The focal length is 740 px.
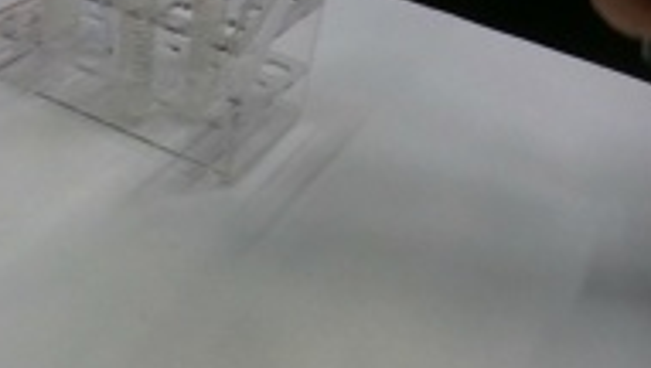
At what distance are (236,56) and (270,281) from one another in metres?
0.095

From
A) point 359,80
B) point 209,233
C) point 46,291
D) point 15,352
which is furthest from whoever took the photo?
point 359,80

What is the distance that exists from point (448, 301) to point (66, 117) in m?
0.207

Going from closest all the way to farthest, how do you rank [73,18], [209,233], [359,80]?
[209,233]
[73,18]
[359,80]

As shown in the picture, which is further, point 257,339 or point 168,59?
point 168,59

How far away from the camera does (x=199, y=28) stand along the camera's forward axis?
32.5cm

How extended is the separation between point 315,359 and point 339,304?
32 mm

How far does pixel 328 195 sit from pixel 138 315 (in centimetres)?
12.0

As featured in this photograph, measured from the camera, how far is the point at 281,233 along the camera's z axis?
331mm

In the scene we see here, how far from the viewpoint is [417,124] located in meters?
0.432

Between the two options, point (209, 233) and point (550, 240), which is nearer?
point (209, 233)

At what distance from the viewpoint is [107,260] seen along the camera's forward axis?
29.5cm

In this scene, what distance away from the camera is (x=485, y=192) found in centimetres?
39.0

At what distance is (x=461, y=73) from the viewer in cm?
49.4

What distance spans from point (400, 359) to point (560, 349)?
7.0cm

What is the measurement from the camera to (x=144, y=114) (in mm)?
376

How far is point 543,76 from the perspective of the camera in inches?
20.07

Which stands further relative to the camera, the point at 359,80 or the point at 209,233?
the point at 359,80

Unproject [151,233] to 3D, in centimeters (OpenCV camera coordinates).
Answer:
(-7.5, 2.1, 31.3)

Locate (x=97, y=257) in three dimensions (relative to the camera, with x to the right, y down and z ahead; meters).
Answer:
(-0.094, 0.030, 0.295)

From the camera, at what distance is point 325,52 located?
1.573 ft

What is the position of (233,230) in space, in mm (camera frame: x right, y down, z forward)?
(-41, 21, 326)

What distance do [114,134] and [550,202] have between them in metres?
0.225
